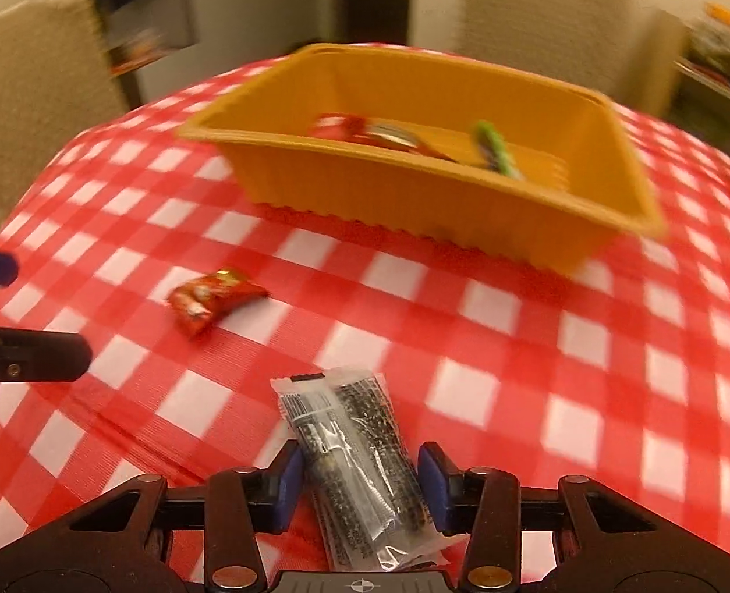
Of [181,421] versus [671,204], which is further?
[671,204]

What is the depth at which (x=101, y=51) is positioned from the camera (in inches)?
29.03

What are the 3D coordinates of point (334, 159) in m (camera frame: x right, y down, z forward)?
(-0.016, -0.073, 0.223)

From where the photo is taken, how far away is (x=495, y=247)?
0.25 m

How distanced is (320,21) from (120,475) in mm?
3360

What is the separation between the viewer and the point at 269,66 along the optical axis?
1.644 feet

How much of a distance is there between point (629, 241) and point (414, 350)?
190 mm

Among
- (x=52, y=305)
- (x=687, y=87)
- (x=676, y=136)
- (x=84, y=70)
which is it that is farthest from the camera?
(x=687, y=87)

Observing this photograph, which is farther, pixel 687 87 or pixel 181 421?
pixel 687 87

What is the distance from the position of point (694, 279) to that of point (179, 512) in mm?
334

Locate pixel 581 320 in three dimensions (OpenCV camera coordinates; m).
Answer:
(0.121, 0.011, 0.221)

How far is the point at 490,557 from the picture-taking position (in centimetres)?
5.9

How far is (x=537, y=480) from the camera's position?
161 mm

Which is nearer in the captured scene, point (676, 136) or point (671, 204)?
point (671, 204)

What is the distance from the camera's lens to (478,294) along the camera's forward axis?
0.23 m

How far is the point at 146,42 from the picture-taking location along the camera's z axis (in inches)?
69.43

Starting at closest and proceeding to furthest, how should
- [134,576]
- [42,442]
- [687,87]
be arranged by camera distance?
1. [134,576]
2. [42,442]
3. [687,87]

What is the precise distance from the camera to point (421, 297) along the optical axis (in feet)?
0.76

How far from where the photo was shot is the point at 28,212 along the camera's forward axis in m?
0.30

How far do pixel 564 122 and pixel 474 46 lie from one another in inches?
33.66

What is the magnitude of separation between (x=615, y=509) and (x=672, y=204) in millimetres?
360

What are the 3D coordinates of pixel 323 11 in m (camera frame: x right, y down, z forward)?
(-0.294, -2.103, 2.689)

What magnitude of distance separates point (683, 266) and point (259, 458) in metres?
0.31
